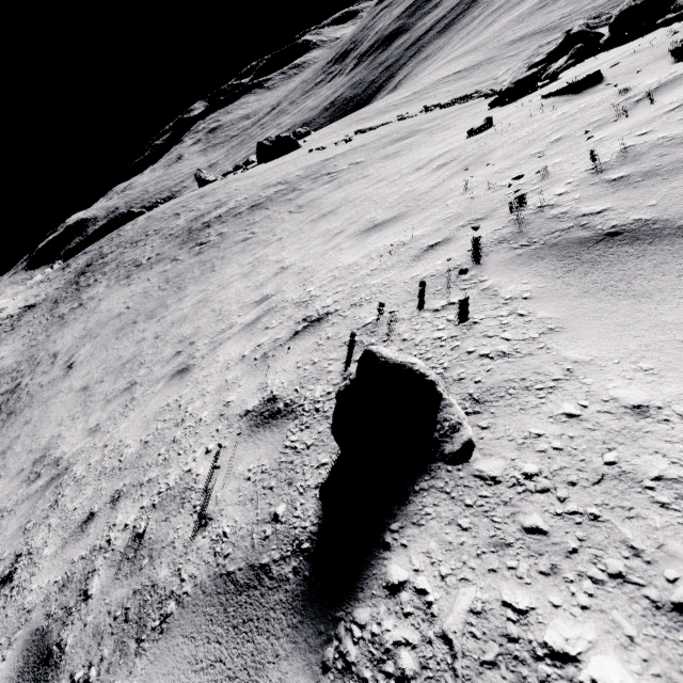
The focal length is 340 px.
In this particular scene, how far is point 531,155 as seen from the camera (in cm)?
398

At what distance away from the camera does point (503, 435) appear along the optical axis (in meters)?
1.23

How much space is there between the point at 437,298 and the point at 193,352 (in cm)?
548

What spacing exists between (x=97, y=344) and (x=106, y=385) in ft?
19.9

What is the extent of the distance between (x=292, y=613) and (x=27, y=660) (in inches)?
89.1

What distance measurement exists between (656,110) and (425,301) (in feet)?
9.04

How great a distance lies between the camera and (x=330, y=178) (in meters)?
15.2

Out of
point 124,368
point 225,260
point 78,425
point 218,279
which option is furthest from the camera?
point 225,260

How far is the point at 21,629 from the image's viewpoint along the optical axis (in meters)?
2.50

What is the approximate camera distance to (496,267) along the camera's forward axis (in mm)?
2215

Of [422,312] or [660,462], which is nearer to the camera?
[660,462]

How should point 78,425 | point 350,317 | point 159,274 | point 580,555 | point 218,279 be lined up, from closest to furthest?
point 580,555 < point 350,317 < point 78,425 < point 218,279 < point 159,274

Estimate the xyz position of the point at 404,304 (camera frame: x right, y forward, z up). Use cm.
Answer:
(44, 237, 26)

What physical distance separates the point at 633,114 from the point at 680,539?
3978 mm

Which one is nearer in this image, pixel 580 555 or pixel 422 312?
pixel 580 555

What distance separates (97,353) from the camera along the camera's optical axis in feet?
39.9

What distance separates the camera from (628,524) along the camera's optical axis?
86 centimetres

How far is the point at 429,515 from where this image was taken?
46.9 inches

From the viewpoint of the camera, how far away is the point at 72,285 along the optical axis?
36.2m

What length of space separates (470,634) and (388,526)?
0.40 meters

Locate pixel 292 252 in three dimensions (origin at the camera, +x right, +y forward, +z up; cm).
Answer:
(-114, 804, 210)

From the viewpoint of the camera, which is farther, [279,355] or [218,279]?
[218,279]

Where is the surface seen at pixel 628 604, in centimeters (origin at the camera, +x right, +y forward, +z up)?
(64, 77, -59)
